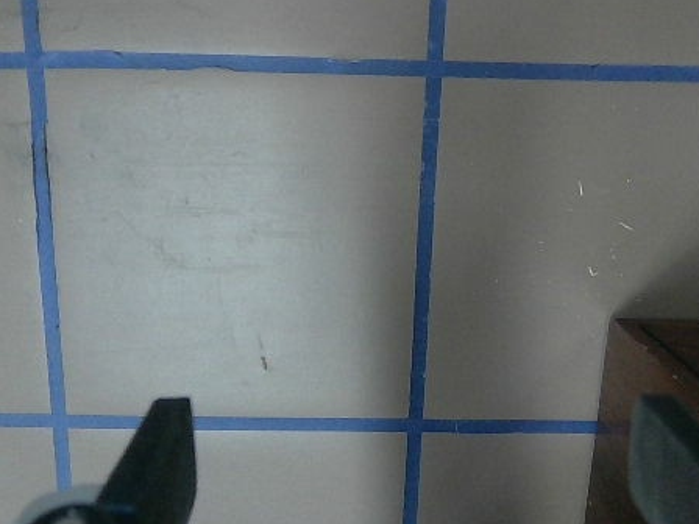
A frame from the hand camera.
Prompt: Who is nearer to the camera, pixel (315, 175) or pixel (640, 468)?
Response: The closer one is pixel (640, 468).

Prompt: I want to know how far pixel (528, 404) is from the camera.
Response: Looks like 49.4 cm.

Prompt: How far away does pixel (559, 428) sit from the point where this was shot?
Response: 50.0 cm.

